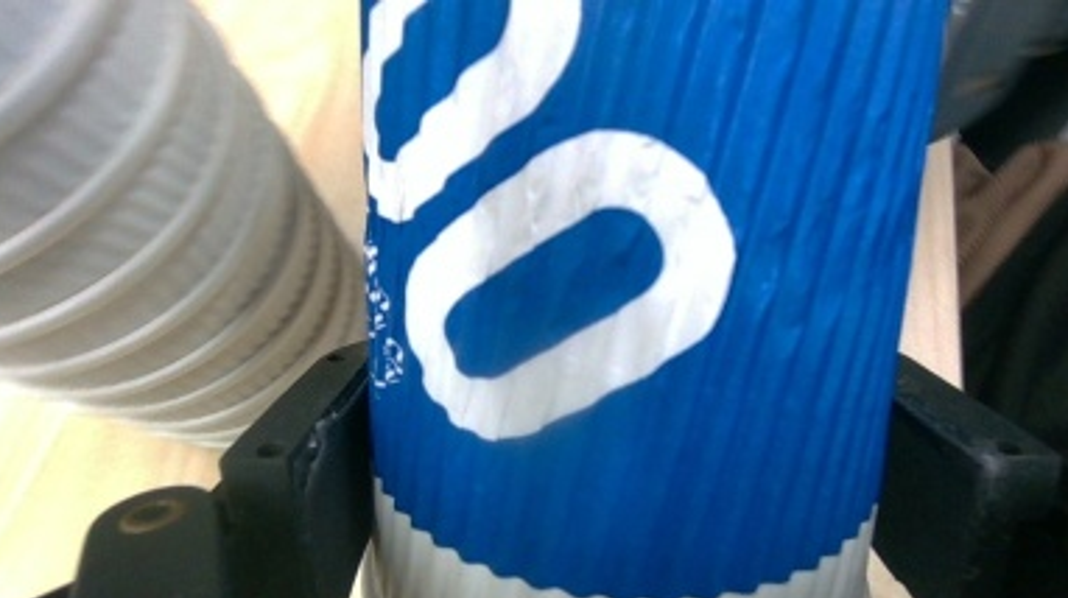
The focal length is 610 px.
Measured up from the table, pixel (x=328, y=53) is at 0 mm.
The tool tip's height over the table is 68 mm.
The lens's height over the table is 177 mm.
